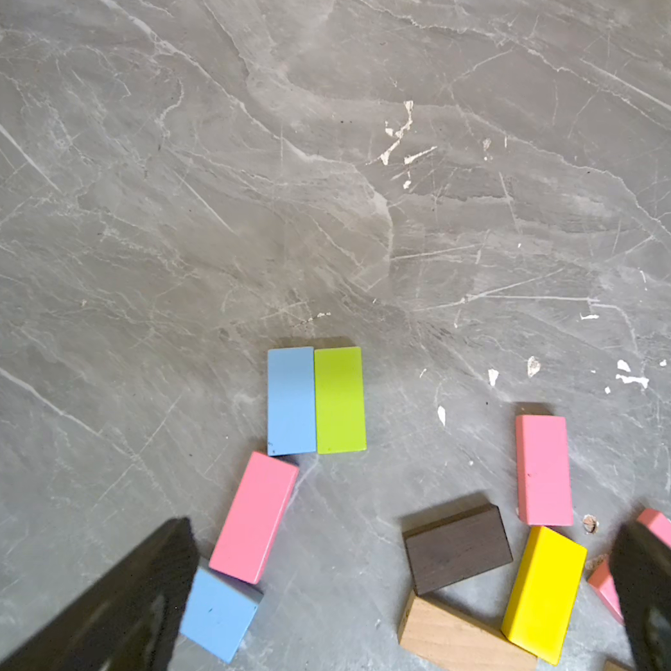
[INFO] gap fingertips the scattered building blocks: 20.6 centimetres
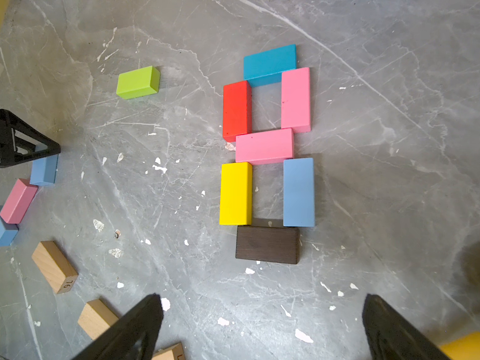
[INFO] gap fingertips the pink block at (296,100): 18.0 centimetres
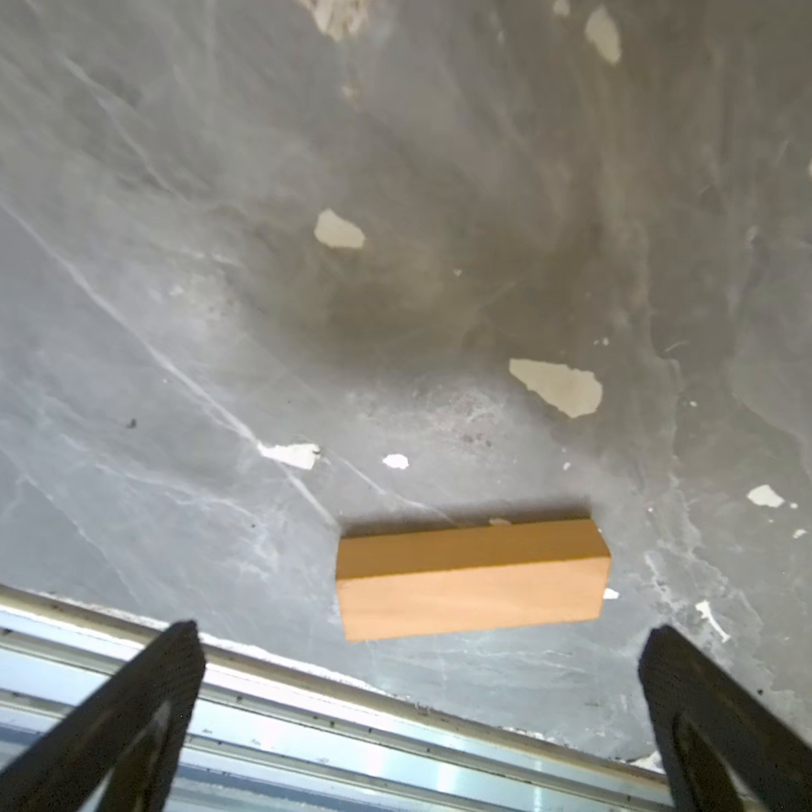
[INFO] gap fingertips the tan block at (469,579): 3.1 centimetres
